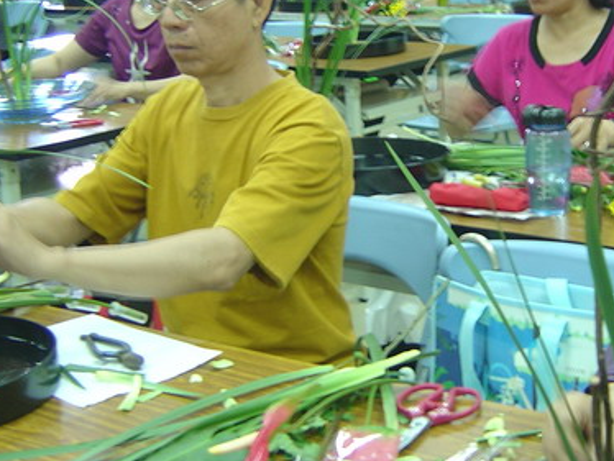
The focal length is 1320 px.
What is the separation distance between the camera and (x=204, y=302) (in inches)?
83.1

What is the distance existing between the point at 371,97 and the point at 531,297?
2996 millimetres

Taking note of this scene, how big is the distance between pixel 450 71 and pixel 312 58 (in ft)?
6.34

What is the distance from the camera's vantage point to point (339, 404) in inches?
60.6

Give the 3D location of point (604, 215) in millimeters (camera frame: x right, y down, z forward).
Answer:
(583, -28, 2548)

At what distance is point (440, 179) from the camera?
280 centimetres

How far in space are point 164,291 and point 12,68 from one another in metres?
2.07

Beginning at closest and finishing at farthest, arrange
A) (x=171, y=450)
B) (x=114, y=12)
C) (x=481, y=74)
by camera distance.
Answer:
(x=171, y=450)
(x=481, y=74)
(x=114, y=12)

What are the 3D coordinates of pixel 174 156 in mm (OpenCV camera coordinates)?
(-219, -124, 2220)

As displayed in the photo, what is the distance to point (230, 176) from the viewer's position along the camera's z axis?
2.14 meters

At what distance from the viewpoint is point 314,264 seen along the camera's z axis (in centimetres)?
208

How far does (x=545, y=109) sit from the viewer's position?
8.58ft

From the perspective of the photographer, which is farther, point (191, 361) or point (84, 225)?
point (84, 225)

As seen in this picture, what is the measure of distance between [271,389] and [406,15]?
12.8 ft

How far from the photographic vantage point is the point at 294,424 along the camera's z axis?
4.87 feet

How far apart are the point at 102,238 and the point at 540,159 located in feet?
2.86

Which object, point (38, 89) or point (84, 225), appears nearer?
point (84, 225)

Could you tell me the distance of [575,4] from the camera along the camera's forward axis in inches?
126

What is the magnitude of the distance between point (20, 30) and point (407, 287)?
6.20 feet

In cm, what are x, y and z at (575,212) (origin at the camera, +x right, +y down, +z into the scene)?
(53, -3, 256)

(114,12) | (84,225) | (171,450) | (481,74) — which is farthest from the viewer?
(114,12)

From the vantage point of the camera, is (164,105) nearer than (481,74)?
Yes

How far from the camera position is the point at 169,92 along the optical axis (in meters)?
2.27
